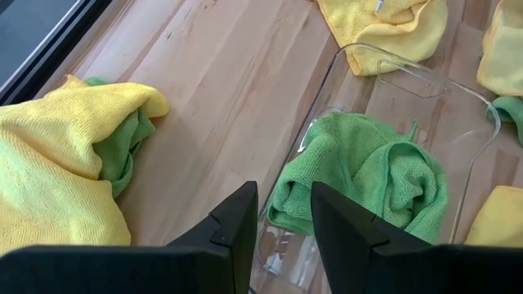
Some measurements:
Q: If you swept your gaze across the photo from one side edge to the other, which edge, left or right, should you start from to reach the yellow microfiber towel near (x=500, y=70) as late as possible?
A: Left
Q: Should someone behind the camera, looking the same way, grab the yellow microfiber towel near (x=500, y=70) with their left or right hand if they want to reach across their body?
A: Left
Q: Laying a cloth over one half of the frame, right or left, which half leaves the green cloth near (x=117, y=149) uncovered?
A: Right
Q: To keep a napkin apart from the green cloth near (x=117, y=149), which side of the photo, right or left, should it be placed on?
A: Right
